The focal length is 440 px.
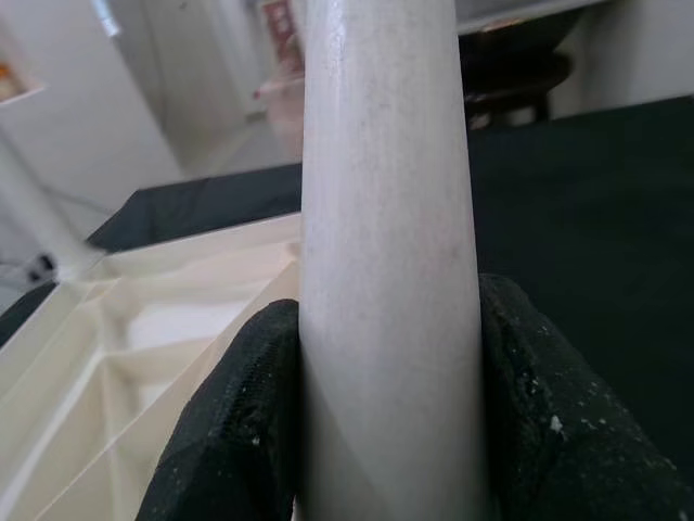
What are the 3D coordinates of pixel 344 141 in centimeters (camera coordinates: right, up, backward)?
(0.0, 2.0, -7.6)

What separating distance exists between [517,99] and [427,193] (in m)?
0.89

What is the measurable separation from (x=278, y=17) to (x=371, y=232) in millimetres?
1127

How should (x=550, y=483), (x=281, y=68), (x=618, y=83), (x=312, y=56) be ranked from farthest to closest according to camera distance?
(x=281, y=68)
(x=618, y=83)
(x=312, y=56)
(x=550, y=483)

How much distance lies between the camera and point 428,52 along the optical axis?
0.08 meters

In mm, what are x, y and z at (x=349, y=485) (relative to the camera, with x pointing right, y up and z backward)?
(0, -35, -67)

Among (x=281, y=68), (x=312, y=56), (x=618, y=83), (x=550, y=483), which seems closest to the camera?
(x=550, y=483)

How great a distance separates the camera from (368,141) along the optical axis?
7.5cm

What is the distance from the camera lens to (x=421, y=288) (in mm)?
70

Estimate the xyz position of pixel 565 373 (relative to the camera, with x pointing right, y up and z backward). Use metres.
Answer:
(0.030, -0.016, -0.061)

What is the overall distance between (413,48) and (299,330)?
0.05m

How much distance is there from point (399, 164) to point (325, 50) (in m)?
0.03

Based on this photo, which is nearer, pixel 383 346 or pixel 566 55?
pixel 383 346

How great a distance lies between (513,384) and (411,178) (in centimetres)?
3.6

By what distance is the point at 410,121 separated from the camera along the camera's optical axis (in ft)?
0.25

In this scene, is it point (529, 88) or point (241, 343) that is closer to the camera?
point (241, 343)

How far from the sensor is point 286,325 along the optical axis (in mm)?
77

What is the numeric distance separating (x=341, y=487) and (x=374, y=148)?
5.4 centimetres

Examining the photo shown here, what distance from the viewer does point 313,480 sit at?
0.07 meters

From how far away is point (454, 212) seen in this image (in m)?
0.07

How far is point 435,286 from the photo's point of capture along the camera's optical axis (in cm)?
7.1

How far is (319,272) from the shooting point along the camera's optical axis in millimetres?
76

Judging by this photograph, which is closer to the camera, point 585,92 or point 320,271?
point 320,271
